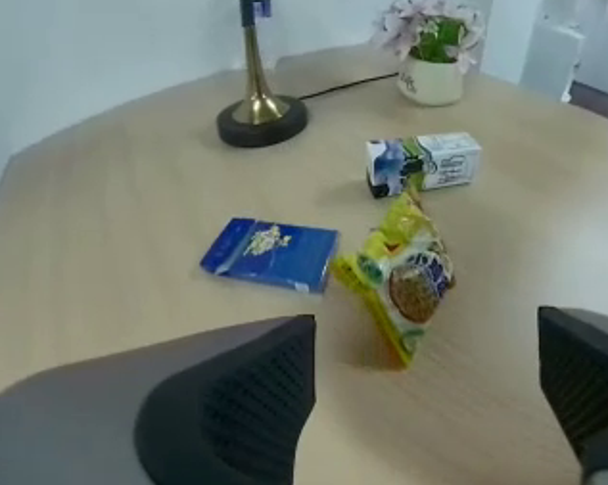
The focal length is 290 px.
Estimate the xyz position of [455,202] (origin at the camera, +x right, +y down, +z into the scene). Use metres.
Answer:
(0.150, -0.038, 0.261)

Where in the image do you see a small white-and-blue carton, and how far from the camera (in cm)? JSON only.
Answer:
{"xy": [426, 163], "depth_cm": 25.3}

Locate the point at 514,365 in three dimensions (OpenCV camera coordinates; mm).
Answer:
(128, 90, 154)

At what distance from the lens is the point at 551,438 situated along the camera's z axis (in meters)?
0.119

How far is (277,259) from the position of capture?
24.4 centimetres

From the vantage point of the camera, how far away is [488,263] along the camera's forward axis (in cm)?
20.8

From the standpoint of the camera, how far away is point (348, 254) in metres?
0.247

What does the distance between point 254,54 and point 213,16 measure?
13.64 inches

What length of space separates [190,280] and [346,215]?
5.75 inches

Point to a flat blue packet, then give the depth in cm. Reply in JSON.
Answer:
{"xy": [271, 250], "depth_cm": 25.1}

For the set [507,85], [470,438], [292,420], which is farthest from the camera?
[507,85]

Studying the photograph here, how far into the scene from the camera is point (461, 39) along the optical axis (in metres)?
0.312

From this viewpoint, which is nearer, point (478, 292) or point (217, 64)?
point (478, 292)

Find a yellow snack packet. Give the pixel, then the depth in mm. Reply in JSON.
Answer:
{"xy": [401, 277], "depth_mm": 159}

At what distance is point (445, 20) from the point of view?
30.3 centimetres

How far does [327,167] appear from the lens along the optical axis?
333mm

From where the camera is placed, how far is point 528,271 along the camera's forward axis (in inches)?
7.57

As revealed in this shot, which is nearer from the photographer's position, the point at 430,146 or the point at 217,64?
the point at 430,146

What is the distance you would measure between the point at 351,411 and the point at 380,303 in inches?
2.69

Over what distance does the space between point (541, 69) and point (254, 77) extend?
168.3 cm
